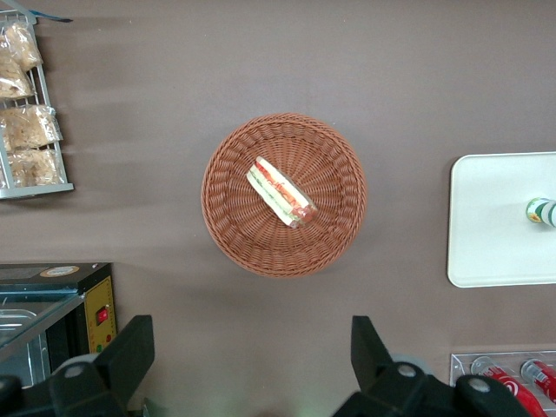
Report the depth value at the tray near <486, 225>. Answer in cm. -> 63.7 cm.
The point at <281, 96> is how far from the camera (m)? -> 0.597 m.
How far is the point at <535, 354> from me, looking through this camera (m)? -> 0.680 m.
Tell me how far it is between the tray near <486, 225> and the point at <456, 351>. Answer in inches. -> 10.3 in.
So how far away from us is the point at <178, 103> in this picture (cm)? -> 59.4 cm.
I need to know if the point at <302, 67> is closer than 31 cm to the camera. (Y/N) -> N.
